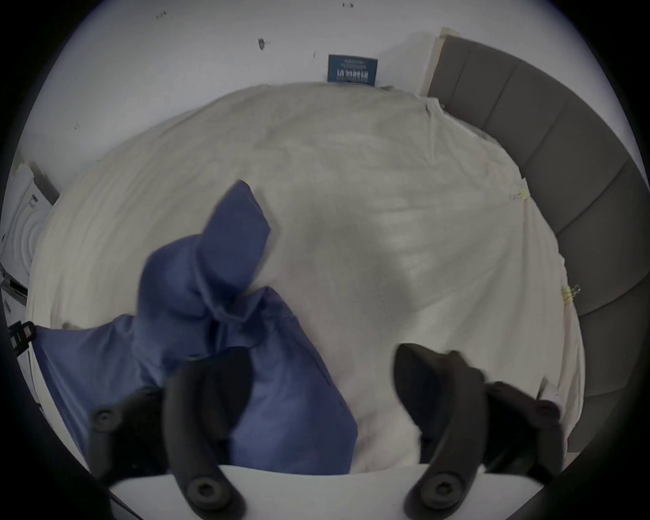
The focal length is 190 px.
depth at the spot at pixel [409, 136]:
27.1 centimetres
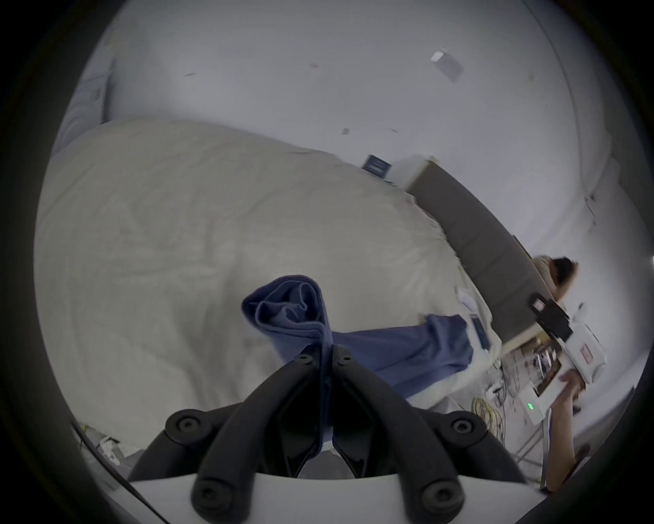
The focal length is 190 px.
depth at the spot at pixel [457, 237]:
81.5 centimetres
